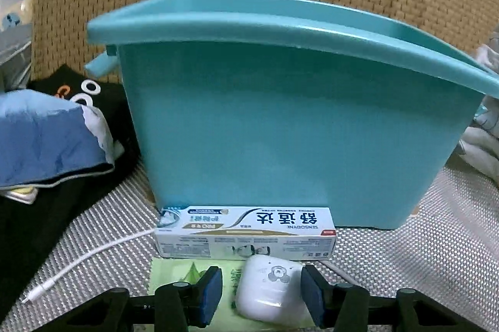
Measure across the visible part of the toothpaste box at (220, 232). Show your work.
Physical size ≈ 12.0 cm
Edges: (154, 232), (335, 233)
Apparent size = √((335 - 154)² + (233 - 232)²) = 181 px
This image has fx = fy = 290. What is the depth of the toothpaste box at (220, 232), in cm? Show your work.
Depth = focal length · physical size / apparent size = 290 · 12.0 / 181 = 19.2 cm
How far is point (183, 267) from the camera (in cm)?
18.9
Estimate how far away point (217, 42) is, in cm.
11.7
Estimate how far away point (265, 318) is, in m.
0.157
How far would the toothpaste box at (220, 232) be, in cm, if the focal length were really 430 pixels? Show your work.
Depth = focal length · physical size / apparent size = 430 · 12.0 / 181 = 28.5 cm
